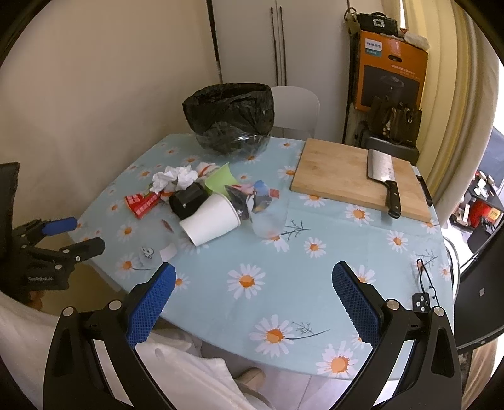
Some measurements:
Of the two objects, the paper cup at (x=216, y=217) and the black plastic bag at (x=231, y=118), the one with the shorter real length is the paper cup.
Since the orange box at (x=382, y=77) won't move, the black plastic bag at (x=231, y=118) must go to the right in the image to meet it.
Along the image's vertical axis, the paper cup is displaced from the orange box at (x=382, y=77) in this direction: down.
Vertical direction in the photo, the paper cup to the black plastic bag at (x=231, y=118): up.
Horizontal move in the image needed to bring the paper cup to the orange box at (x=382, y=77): right.
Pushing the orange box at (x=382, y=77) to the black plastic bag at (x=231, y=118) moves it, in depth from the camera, closer
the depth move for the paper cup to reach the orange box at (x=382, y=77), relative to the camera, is farther
